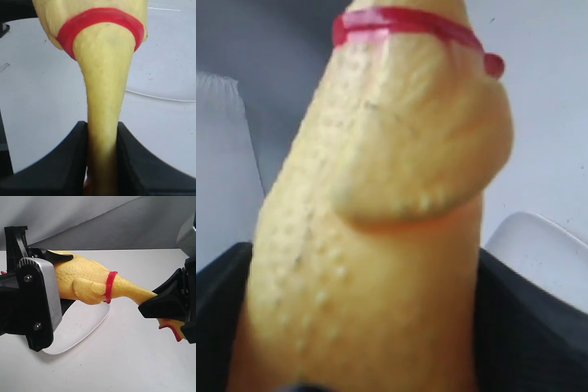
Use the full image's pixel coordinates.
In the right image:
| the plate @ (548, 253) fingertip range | 29 centimeters. |
